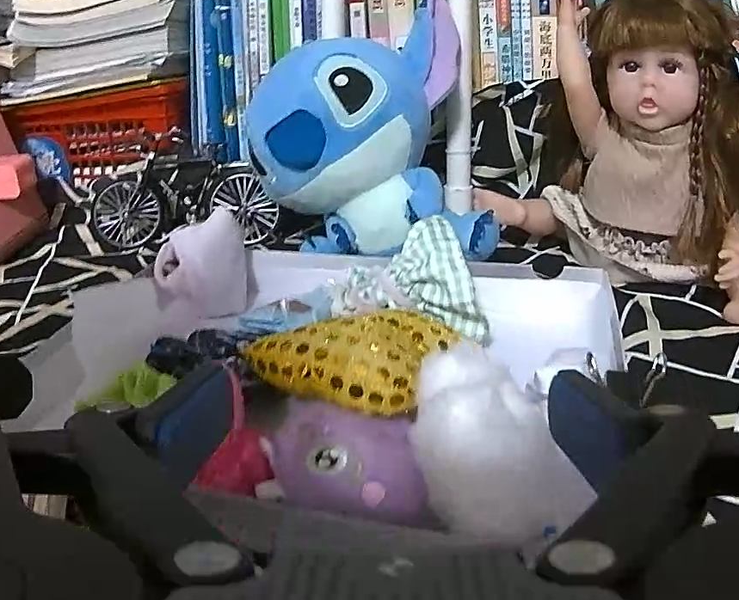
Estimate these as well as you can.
Tell me the distance from the viewpoint to the surface at (475, 15). (in centimetres) No need to be exact.
Answer: 51 cm
Estimate, in the real 3D scene, the distance from the surface at (482, 470) to the surface at (475, 15). (in centimetres) No need to be exact.
Answer: 43 cm
Can you tell if the surface at (5, 266) is closer to the camera than the surface at (365, 135)? Reply YES or NO.
Answer: NO
